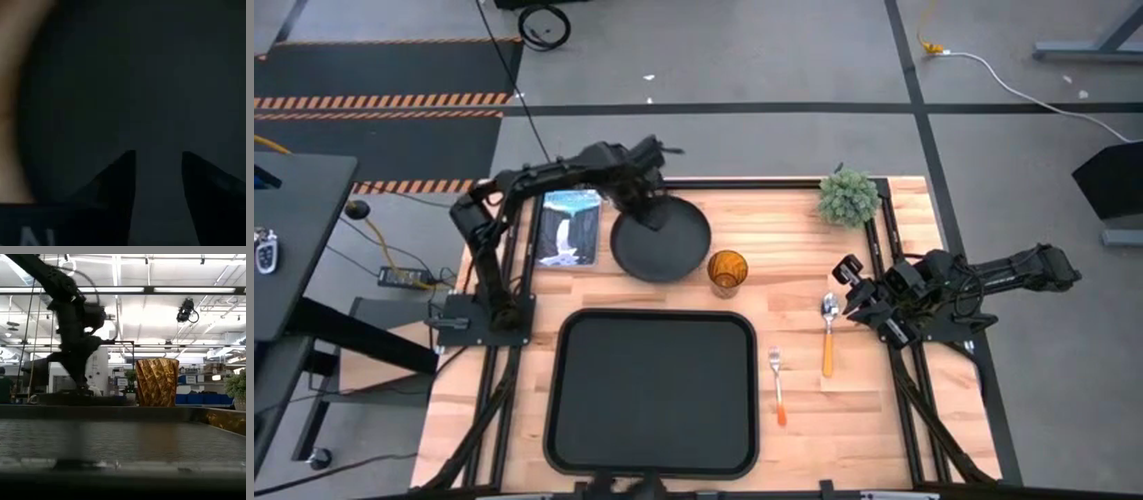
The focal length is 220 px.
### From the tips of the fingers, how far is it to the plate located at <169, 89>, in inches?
3.6 in.

